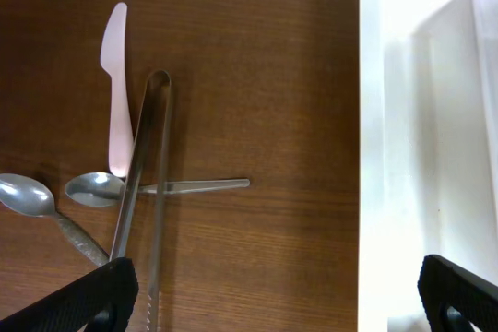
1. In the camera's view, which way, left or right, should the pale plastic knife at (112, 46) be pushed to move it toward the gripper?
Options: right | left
right
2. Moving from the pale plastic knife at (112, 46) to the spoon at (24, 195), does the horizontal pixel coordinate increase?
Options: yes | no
no
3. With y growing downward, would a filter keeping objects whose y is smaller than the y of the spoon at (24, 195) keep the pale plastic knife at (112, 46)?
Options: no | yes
yes
